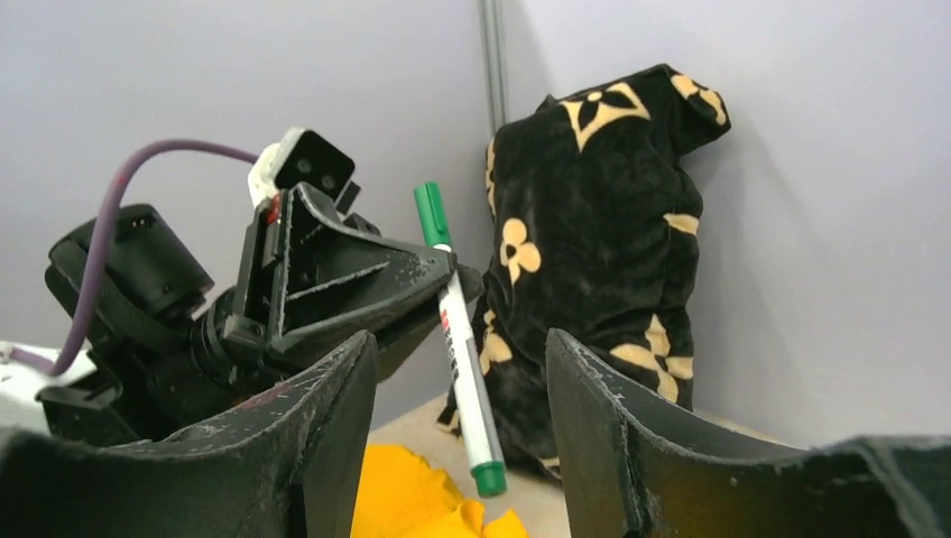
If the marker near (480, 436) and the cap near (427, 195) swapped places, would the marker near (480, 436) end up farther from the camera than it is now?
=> yes
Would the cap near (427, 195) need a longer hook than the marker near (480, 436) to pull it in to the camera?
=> yes
